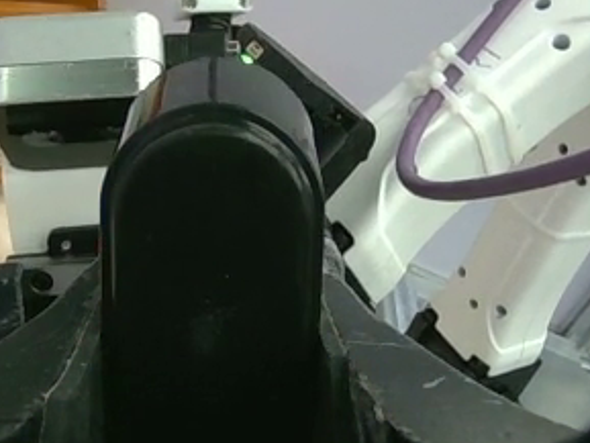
Q1. Relative to the camera, is the spot at pixel (437,256) nearer than the spot at pixel (86,107)?
A1. No

Q2. How far into the scene is the spot at pixel (588,94), counting from the camera in cm?
A2. Somewhere near 37.2cm.

Q3. So which is further, the spot at pixel (131,366) or the spot at pixel (364,180)?
A3. The spot at pixel (364,180) lies farther out.

Q4. Estimate, in the real 3D scene, the distance from the spot at pixel (437,256) to the spot at pixel (588,94). Report lengths in cm.
A4. roughly 55.6cm

Q5. distance from camera to the spot at pixel (513,245) in cm?
A5. It's about 50.2cm away.

Q6. Give me the depth of the spot at pixel (111,43). Report lengths in cm.
A6. It's 18.0cm away.

Q7. Determine the distance from the spot at pixel (364,180) to the spot at pixel (86,107). Report lengths in cm.
A7. About 18.2cm, straight-line.

